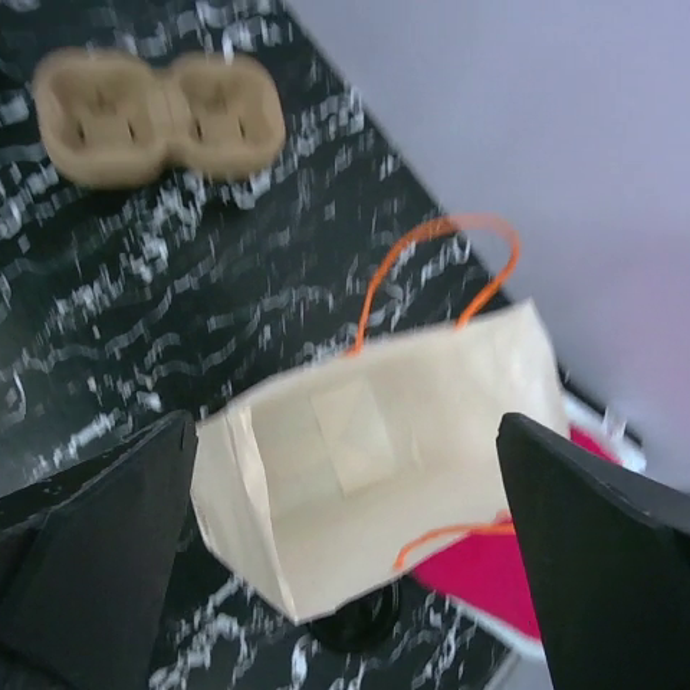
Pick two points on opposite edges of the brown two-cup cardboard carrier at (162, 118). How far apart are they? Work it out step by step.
True size ≈ 21.7 cm
Opposite edges: (38, 118), (282, 118)
Apparent size = 282 - 38 = 244 px
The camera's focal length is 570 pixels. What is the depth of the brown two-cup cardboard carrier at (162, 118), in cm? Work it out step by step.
Distance = focal length * true size / apparent size = 570 * 21.7 / 244 = 50.7 cm
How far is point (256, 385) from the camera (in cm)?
56.9
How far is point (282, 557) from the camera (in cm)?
31.4
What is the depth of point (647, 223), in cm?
52.4
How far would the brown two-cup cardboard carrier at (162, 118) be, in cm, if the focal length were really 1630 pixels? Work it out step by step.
Distance = focal length * true size / apparent size = 1630 * 21.7 / 244 = 145.0 cm
